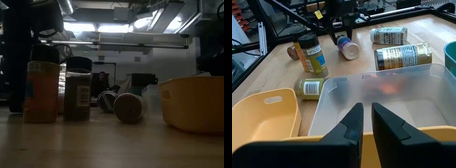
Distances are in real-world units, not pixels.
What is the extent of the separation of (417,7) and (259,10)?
2.615 ft

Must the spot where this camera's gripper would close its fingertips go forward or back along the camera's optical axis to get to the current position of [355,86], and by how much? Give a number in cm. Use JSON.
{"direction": "forward", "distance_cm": 15.9}

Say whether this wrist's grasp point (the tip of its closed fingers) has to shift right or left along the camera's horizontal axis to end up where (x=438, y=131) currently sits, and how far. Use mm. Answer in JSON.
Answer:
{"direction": "right", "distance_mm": 60}

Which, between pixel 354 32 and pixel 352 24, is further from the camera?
pixel 354 32

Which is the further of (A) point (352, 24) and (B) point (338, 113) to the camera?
(A) point (352, 24)

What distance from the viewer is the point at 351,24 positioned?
0.47 metres

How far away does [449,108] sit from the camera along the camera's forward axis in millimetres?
217

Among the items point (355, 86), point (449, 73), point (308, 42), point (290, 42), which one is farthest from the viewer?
point (290, 42)

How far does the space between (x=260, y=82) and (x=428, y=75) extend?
48.6 centimetres

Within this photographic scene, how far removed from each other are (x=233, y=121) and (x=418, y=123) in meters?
0.30

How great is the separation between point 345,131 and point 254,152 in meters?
0.04

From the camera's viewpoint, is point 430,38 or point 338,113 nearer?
point 338,113

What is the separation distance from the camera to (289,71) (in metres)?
0.53

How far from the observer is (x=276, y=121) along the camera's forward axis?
1.032 feet

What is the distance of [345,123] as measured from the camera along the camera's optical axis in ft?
0.24

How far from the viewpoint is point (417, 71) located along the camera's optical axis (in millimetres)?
238

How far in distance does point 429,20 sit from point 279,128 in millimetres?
722

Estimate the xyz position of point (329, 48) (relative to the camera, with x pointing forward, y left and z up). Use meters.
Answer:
(0.627, 0.057, 0.146)

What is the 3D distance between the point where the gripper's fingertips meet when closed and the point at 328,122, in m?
0.14

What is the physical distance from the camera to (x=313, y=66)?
403mm

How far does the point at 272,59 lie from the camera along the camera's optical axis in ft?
2.17

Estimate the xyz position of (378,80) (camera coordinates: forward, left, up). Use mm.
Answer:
(258, -59, 6)

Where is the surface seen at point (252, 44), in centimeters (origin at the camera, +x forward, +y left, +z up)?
(78.2, 46.1, 19.9)

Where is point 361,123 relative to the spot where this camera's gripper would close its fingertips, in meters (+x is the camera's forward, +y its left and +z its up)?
(-0.034, 0.008, -0.001)

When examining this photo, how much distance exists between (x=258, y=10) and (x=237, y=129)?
2.191 ft

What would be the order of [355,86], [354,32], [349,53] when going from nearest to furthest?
[355,86] → [349,53] → [354,32]

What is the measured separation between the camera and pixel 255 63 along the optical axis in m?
0.64
